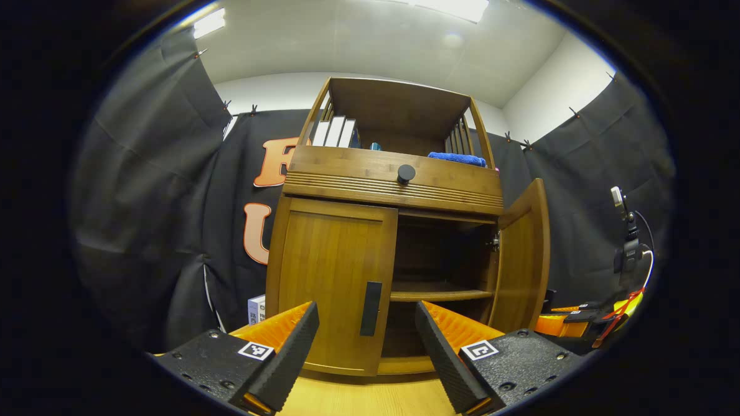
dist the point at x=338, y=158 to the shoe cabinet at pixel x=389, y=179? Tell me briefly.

That's roughly 142 millimeters.

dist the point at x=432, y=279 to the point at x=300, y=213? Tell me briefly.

That's roughly 603 millimeters.

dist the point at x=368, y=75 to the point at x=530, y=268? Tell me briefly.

That's roughly 2305 millimeters.

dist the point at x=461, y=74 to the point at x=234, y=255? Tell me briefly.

That's roughly 2527 millimeters.

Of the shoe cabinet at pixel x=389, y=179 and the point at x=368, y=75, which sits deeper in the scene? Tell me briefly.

The point at x=368, y=75 is further away.

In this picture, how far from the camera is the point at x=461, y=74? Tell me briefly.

Looks like 1452 millimeters.

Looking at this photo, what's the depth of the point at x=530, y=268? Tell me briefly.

About 284 millimeters from the camera.

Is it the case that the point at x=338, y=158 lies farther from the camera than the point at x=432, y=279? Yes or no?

no

